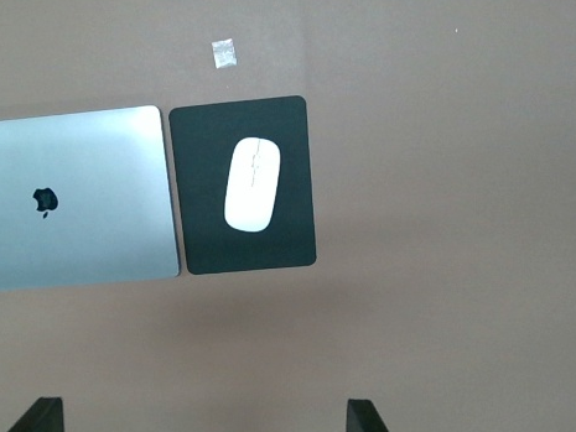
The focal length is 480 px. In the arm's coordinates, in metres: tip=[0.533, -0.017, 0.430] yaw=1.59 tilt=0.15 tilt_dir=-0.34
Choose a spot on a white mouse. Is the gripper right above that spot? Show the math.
White mouse: pixel (253, 175)
Where the gripper would land: (247, 198)
Offset right in the image ≈ 0.008 m
Offset up in the image ≈ 0.028 m
Image right, in the arm's axes = (cos(yaw), sin(yaw)) = (cos(1.59), sin(1.59)) = (-0.019, 1.000)
Image up, in the arm's axes = (-sin(yaw), cos(yaw)) = (-1.000, -0.019)
Move = offset right * image right + offset up * image up = 0.008 * (-0.019, 1.000) + 0.028 * (-1.000, -0.019) = (-0.028, 0.007) m
Target = tip + move = (0.533, -0.017) + (-0.028, 0.007) = (0.505, -0.010) m
Length of the move = sqrt((-0.028)^2 + 0.007^2) = 0.029 m
Lined up (within 0.02 m)? 0.029 >= 0.02, so no
